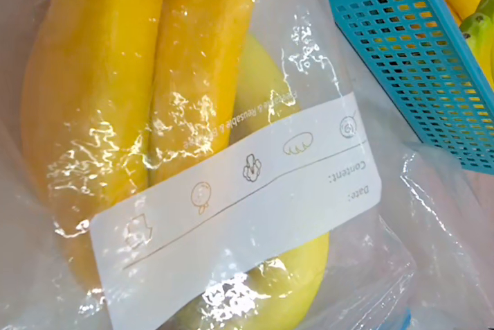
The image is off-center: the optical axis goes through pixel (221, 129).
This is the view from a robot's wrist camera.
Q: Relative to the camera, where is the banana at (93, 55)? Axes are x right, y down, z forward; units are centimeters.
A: (-4.0, -2.2, 15.0)
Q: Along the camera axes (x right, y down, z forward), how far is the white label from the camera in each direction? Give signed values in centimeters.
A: (3.3, 2.0, 19.2)
